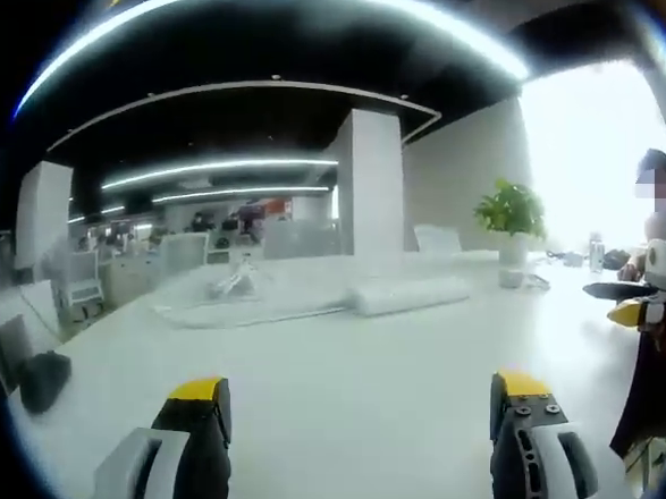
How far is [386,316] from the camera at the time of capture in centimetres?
29.9

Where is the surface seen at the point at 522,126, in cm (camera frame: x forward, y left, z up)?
(160.9, -183.4, 129.6)

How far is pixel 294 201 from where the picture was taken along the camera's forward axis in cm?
443.7

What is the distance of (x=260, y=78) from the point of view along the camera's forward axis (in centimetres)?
231.9

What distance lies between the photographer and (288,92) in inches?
101.81

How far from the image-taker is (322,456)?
0.308 feet

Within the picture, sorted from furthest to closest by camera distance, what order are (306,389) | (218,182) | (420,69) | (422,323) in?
(218,182) → (420,69) → (422,323) → (306,389)

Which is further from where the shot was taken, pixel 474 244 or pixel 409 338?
pixel 474 244

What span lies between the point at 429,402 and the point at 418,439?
3.8 cm

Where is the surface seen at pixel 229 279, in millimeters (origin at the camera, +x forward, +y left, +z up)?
(432, 200, -55)

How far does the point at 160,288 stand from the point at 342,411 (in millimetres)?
493

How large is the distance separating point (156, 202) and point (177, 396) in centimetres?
513.4

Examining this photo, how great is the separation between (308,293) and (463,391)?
304 millimetres

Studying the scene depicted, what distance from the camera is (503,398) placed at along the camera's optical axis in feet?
0.222

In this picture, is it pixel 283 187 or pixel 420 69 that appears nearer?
pixel 420 69

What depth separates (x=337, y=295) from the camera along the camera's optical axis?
0.386 meters

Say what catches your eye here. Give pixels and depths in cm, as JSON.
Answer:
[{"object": "power strip", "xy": [410, 293], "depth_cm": 32.5}, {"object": "plant", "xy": [511, 211], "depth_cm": 77.7}]

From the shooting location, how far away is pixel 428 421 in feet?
0.372
